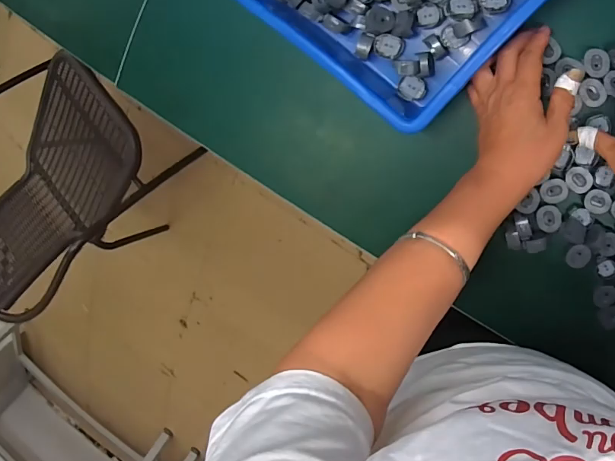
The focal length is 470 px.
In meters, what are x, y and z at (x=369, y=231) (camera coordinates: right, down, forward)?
(0.070, 0.002, 0.523)

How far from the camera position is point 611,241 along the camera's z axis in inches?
15.91

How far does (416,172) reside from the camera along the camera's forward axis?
0.47 m

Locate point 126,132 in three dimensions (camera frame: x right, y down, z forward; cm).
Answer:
(-45.0, -23.4, 106.2)

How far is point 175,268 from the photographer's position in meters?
1.74

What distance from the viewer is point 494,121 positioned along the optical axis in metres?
0.37

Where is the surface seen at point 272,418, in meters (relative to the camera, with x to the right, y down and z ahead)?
(-0.027, 0.112, 0.273)

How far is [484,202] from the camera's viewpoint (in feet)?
1.16

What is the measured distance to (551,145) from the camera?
34.0cm

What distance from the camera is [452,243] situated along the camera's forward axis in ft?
1.13

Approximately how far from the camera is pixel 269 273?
1.52m

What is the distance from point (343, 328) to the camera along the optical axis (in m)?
0.32
